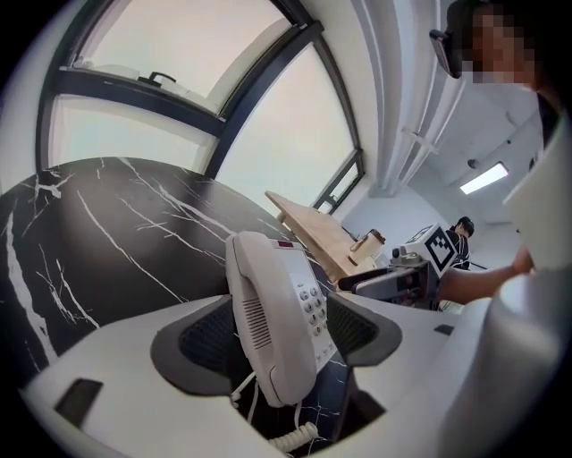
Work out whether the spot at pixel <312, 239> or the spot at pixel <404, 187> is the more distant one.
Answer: The spot at pixel <404, 187>.
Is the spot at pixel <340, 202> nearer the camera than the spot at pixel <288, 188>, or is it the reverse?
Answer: The spot at pixel <288, 188>.
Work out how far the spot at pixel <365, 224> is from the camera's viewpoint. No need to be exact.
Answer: 10 ft.
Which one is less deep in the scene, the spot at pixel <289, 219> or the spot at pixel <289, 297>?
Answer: The spot at pixel <289, 297>.
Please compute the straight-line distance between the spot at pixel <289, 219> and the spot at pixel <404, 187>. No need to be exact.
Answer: 12 ft.
